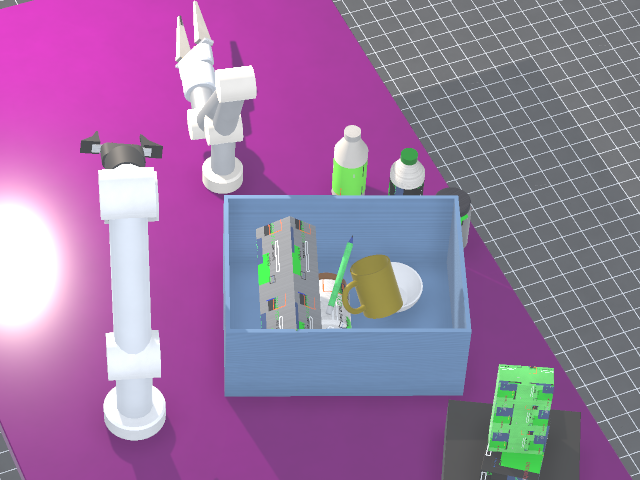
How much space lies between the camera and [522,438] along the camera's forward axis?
3923 millimetres

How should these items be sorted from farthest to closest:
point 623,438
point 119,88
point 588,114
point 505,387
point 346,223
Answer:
point 588,114
point 623,438
point 119,88
point 346,223
point 505,387

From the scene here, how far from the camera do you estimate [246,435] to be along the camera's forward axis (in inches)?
161.45

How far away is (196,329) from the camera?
424.5 cm

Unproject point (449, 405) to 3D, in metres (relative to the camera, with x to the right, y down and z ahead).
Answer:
(0.211, 0.270, 4.054)

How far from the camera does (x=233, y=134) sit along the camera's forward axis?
4352 mm

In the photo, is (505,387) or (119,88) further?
(119,88)

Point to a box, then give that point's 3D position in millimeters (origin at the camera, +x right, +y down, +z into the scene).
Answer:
(521, 409), at (314, 264, 3867)

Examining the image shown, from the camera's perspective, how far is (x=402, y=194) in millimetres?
4373

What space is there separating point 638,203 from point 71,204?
147.9 cm

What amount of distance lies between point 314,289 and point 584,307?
3.977 feet

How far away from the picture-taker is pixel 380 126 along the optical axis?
15.022ft

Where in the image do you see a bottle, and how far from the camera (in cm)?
(350, 163), 436.8 cm

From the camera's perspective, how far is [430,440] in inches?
161.78

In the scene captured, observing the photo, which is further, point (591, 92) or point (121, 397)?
point (591, 92)

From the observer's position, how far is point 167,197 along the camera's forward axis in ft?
14.57

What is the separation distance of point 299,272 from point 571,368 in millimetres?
1144

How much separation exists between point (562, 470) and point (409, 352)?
1.053 feet

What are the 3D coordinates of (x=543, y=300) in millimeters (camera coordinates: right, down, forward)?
(466, 126, 5182)
